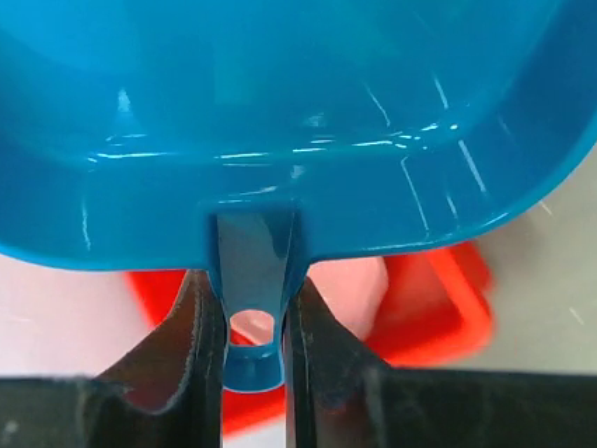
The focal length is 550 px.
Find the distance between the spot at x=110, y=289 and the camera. ~527 millimetres
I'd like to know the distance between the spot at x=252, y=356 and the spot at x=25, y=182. ~66 millimetres
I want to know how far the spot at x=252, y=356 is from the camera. ~134 millimetres
